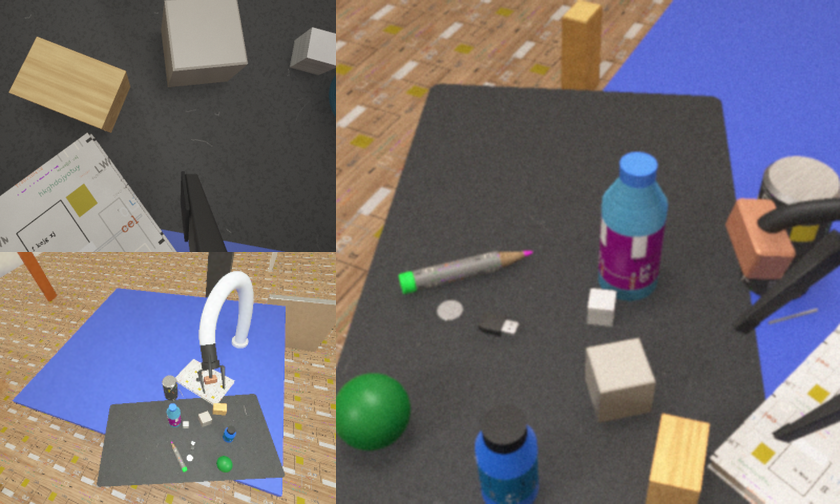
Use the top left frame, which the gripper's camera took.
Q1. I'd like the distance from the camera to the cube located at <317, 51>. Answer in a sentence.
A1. From the lens, the cube located at <317, 51> is about 180mm away.

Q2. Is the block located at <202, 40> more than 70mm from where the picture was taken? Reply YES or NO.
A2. YES

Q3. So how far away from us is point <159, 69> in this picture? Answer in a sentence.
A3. Relative to the camera, point <159, 69> sits at a depth of 194mm.

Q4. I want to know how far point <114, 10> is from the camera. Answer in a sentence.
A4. Point <114, 10> sits 195mm from the camera.

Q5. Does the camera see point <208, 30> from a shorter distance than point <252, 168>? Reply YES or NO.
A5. YES

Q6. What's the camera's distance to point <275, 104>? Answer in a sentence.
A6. The depth at point <275, 104> is 198mm.

